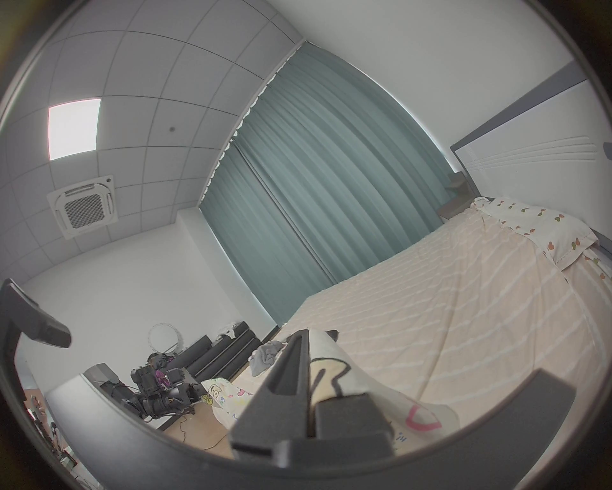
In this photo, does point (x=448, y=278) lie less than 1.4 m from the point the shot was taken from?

yes

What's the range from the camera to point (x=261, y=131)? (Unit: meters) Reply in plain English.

It's about 1.86 m away.

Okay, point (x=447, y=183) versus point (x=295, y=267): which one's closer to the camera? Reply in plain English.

I'd say point (x=447, y=183).

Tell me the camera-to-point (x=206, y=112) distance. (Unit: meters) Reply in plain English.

About 1.46 m.

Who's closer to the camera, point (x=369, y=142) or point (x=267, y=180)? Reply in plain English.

Point (x=369, y=142).

